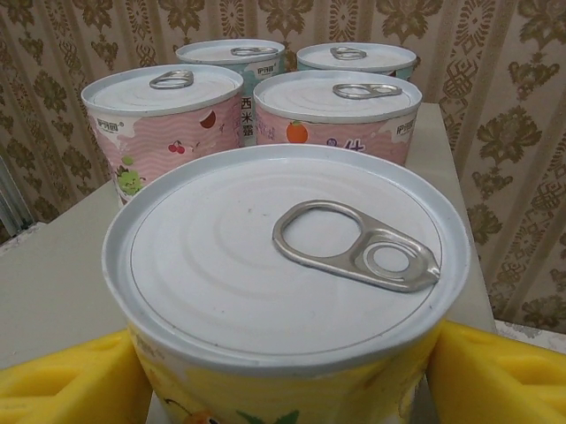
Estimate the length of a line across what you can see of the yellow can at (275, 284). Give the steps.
True span: about 5.8 cm
Edges: (108, 284), (462, 284)
Span in pixels = 462 - 108 = 354 px
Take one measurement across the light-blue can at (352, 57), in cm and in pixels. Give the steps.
True span: about 7.3 cm
Edges: (297, 53), (414, 63)
Span in pixels = sqrt((414 - 297)^2 + (63 - 53)^2) = 117 px
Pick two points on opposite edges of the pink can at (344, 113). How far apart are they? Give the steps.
True span: about 6.7 cm
Edges: (254, 100), (414, 123)
Span in pixels = sqrt((414 - 254)^2 + (123 - 100)^2) = 162 px
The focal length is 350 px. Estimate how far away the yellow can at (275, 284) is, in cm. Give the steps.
Distance from the camera = focal length * true span / span in pixels = 350 * 5.8 / 354 = 5.7 cm
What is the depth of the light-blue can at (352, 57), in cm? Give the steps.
Distance from the camera = focal length * true span / span in pixels = 350 * 7.3 / 117 = 21.8 cm
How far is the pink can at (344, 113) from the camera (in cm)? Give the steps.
Distance from the camera = focal length * true span / span in pixels = 350 * 6.7 / 162 = 14.5 cm
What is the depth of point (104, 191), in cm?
20.3
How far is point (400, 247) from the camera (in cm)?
6.3
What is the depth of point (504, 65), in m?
0.378
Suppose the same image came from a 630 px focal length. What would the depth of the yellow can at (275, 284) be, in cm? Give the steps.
Distance from the camera = focal length * true span / span in pixels = 630 * 5.8 / 354 = 10.3 cm
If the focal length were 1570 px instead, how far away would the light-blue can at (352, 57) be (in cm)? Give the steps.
Distance from the camera = focal length * true span / span in pixels = 1570 * 7.3 / 117 = 98.0 cm
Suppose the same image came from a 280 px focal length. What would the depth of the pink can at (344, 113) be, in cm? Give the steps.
Distance from the camera = focal length * true span / span in pixels = 280 * 6.7 / 162 = 11.6 cm
